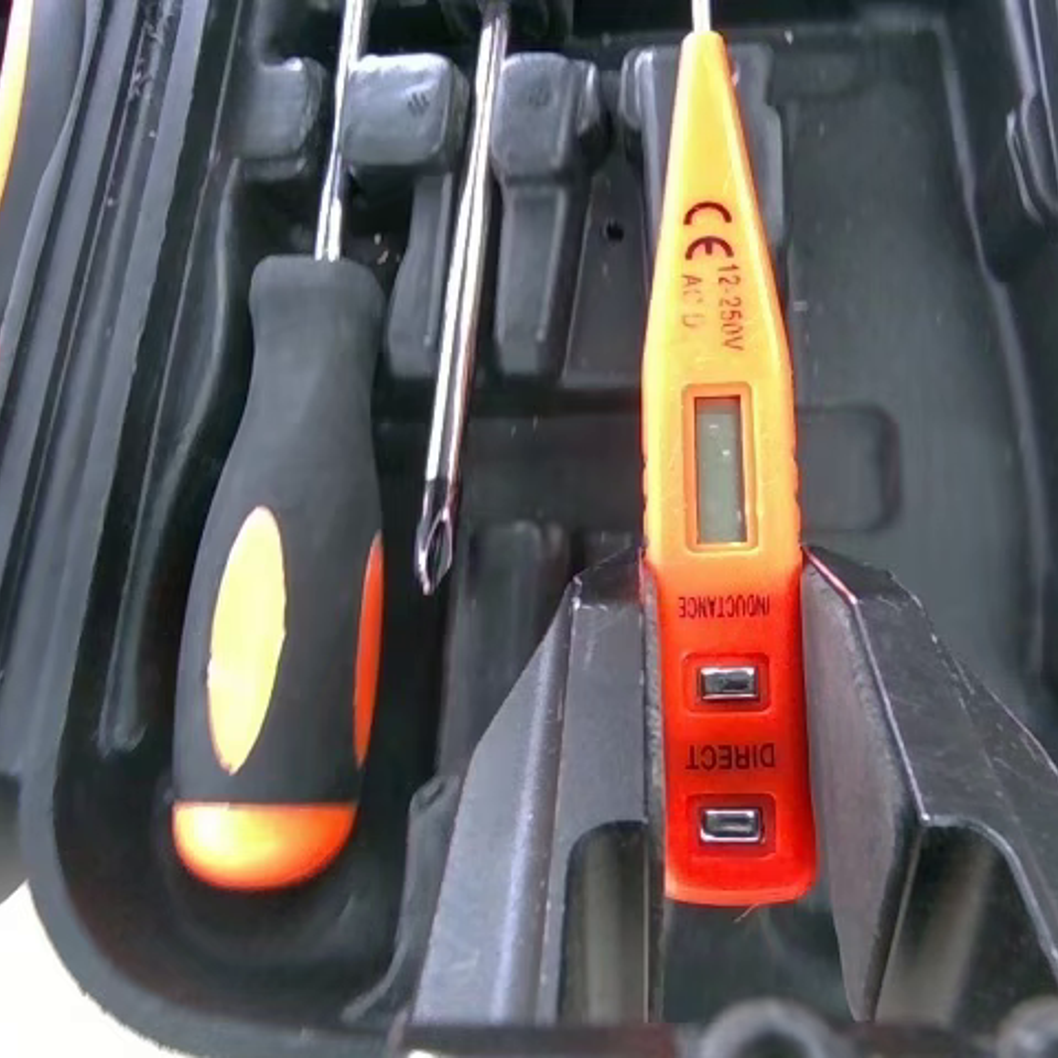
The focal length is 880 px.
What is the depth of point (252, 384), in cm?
11.8
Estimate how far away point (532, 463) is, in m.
0.12
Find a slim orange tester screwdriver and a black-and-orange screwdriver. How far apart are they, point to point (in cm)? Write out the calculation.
Slim orange tester screwdriver: at (724, 563), depth ≈ 9.1 cm
Black-and-orange screwdriver: at (278, 671), depth ≈ 10.3 cm
Difference in the image plane ≈ 5.3 cm
Depth difference = 10.3 − 9.1 = 1.2 cm
Distance = √(difference in the image plane² + depth difference²) = √(5.3² + 1.2²) = 5.4 cm
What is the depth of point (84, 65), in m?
0.13
